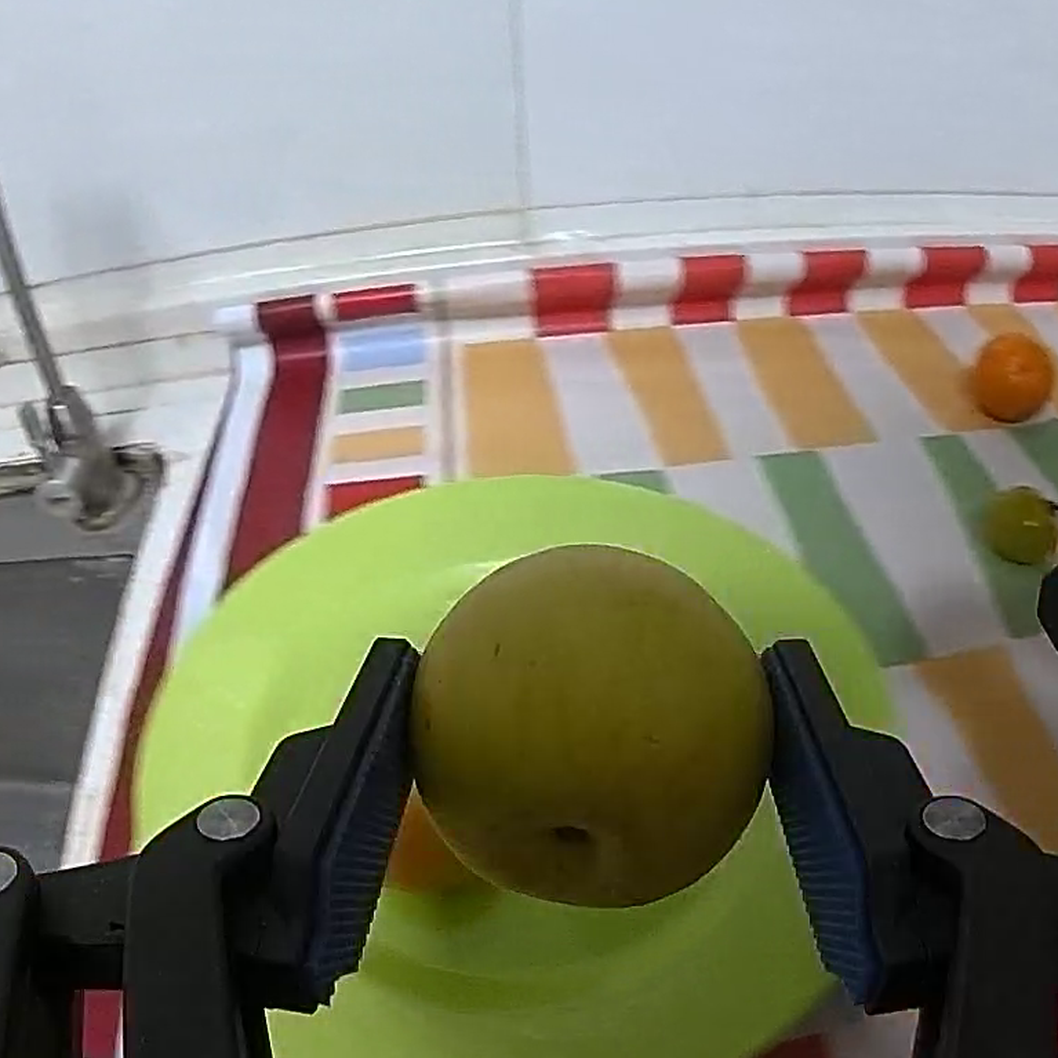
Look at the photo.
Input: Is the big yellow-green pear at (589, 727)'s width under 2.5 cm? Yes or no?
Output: no
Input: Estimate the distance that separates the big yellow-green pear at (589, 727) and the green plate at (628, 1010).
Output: approx. 12.7 cm
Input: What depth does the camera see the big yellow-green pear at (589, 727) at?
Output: approx. 9.4 cm
